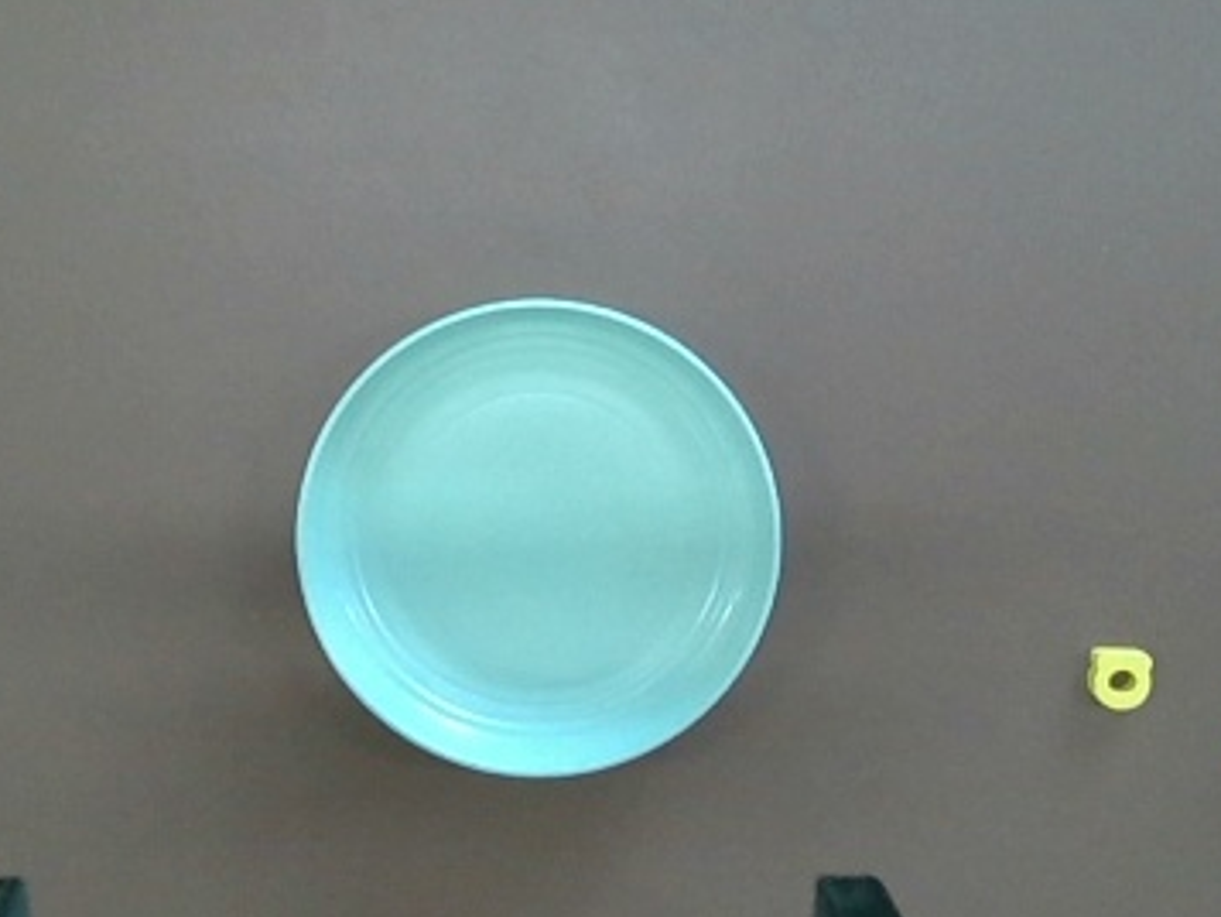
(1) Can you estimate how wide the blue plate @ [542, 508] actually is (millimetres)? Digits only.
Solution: 196
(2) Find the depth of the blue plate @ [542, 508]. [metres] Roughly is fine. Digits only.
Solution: 0.56
